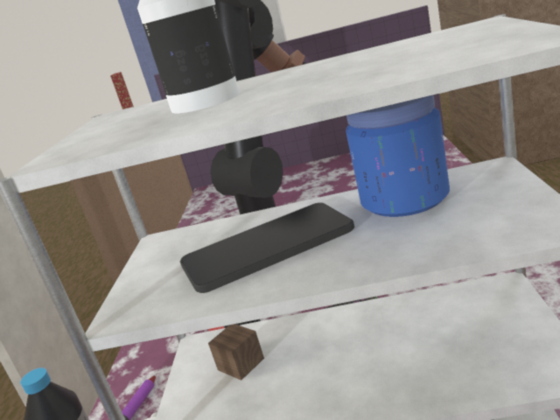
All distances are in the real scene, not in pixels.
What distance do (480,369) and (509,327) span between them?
67 mm

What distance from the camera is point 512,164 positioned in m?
0.533

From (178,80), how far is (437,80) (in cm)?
20.3

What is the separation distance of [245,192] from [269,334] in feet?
1.683

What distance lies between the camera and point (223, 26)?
103.0 centimetres

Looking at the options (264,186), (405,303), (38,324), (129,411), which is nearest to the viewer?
(405,303)

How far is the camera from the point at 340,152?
64.11 inches

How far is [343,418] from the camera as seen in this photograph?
471 mm

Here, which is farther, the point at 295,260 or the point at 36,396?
the point at 36,396

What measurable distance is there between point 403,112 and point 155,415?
0.461 meters

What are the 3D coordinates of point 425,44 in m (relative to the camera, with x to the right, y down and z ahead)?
(0.125, -0.142, 0.457)

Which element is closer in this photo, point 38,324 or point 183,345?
point 183,345

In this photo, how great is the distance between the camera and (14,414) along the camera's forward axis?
80.98 inches

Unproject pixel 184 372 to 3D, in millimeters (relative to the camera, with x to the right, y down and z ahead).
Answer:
(-105, 178, 587)

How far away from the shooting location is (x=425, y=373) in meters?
0.497

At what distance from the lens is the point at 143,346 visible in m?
0.931

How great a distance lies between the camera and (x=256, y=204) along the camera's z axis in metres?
1.115

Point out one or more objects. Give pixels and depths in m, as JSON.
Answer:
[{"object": "phone", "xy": [263, 246], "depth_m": 0.481}, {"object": "block", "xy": [236, 351], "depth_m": 0.542}, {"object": "jar", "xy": [399, 157], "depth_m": 0.458}]
